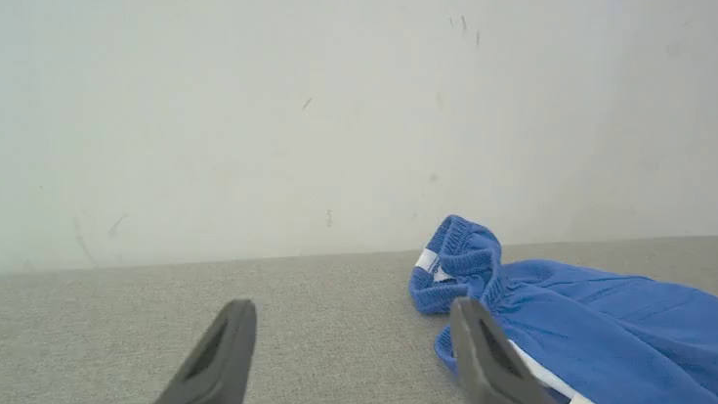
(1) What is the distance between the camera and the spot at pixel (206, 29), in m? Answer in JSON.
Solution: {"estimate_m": 0.458}
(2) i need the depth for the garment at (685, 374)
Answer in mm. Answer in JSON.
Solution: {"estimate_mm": 235}
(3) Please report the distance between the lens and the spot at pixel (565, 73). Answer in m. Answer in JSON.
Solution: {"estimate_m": 0.565}
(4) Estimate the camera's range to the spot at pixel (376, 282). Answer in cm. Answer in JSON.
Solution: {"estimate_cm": 39.2}
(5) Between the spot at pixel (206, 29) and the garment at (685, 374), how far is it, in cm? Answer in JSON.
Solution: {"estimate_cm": 45.1}
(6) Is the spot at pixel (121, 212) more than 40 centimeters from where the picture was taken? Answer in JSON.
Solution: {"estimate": true}
